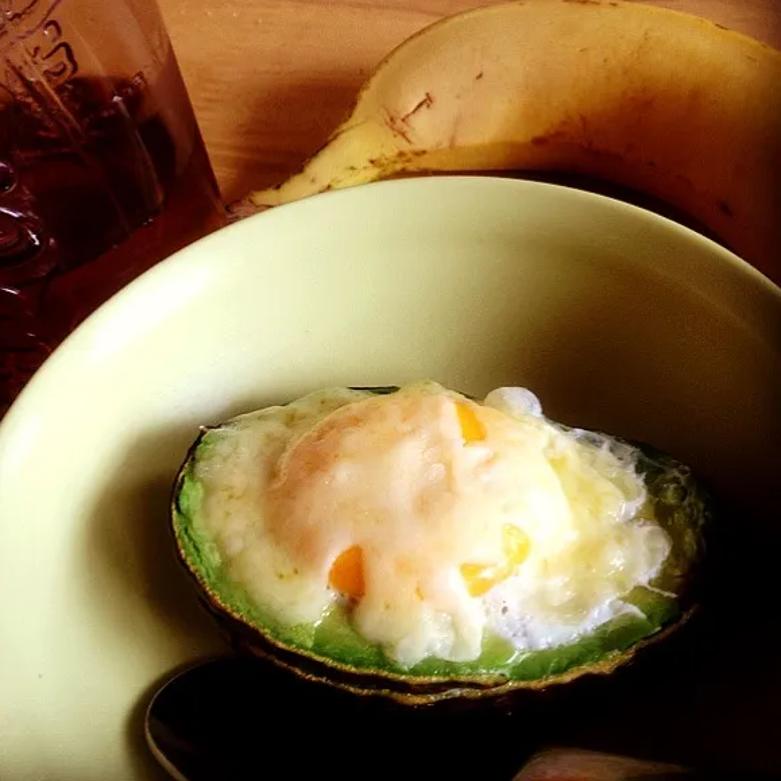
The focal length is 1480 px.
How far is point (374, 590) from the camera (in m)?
0.282
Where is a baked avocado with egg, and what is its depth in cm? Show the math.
Pixel: (436, 540)
Opposite edges: (173, 519), (699, 560)
Apparent span = √((699 − 173)² + (560 − 519)²) = 528 px
Actual span ≈ 10.3 cm
Depth = focal length × actual span ÷ apparent span = 1480 × 10.3 ÷ 528 = 28.9 cm
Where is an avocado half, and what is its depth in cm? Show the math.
Pixel: (495, 657)
Opposite edges: (204, 604), (698, 596)
Apparent span = √((698 − 204)² + (604 − 596)²) = 494 px
Actual span ≈ 9.4 cm
Depth = focal length × actual span ÷ apparent span = 1480 × 9.4 ÷ 494 = 28.2 cm
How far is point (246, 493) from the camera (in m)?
0.300
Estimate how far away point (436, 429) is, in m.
0.297
